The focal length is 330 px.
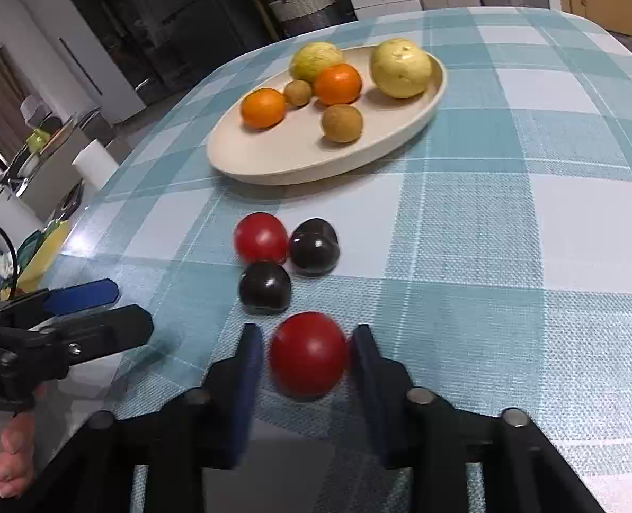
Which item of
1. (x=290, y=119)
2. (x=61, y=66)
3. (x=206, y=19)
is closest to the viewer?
(x=290, y=119)

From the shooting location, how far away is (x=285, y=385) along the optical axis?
0.11 metres

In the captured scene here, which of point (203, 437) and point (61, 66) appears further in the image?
point (61, 66)

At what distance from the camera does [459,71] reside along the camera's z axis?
0.24 m

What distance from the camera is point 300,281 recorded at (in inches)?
6.44

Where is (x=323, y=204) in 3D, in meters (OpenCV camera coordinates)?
(0.005, -0.031, 0.192)

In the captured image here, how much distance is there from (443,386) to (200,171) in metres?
0.27

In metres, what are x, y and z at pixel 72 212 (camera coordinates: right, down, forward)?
(-0.653, -0.119, 0.690)

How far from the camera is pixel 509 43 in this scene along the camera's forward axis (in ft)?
0.81

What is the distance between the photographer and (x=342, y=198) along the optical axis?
189 millimetres

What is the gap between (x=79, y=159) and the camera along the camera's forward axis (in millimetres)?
499

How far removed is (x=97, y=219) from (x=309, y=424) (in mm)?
362

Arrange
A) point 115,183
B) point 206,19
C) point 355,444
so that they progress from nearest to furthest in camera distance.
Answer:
point 355,444, point 115,183, point 206,19

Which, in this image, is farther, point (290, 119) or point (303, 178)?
point (290, 119)

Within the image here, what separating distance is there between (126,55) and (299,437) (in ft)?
9.75

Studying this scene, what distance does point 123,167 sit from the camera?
40.8cm

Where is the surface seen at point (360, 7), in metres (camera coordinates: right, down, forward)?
(0.238, -1.258, 1.283)

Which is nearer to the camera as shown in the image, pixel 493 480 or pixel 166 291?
pixel 493 480

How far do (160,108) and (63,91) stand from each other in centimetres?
126.3

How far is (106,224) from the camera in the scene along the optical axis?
310 millimetres

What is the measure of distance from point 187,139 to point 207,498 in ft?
1.21

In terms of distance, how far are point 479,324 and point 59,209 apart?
103.6 cm

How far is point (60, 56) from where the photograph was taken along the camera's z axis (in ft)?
6.51
